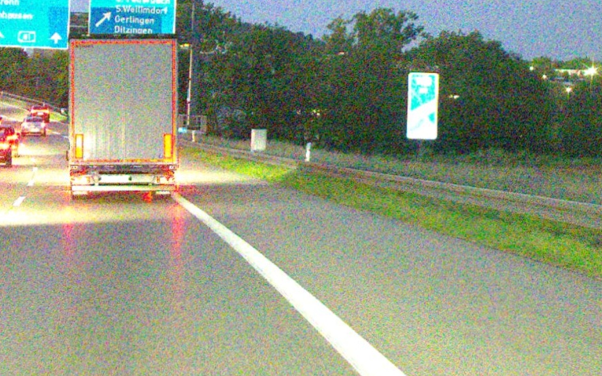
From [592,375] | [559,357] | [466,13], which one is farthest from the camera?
[466,13]

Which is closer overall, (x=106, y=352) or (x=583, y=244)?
(x=106, y=352)

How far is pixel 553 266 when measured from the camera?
96.0 ft

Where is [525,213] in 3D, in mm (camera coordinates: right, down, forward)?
(3673, 406, 39308)

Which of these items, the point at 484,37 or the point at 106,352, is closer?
the point at 106,352

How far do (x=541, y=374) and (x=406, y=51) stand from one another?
39.8 metres

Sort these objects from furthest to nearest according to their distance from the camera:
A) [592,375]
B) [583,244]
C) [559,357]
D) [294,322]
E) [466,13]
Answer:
[466,13] > [583,244] > [294,322] > [559,357] > [592,375]

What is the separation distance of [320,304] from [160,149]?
31841 millimetres

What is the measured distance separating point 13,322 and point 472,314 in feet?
13.6

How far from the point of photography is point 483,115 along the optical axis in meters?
55.4

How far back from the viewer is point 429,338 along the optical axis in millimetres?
18546

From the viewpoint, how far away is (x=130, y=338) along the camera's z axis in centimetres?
1842

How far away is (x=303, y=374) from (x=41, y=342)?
3.05 meters

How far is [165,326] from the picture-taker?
19787 mm

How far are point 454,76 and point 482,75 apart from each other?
65 centimetres

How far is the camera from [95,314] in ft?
68.7

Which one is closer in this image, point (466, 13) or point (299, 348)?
point (299, 348)

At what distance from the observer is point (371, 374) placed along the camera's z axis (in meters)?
15.8

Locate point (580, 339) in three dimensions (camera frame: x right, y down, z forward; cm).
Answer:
(216, 117, 1862)

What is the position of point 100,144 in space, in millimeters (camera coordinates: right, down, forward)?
(-4554, -967, 53960)

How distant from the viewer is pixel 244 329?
1933cm

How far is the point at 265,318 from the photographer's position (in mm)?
20633

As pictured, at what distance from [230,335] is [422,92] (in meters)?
36.8
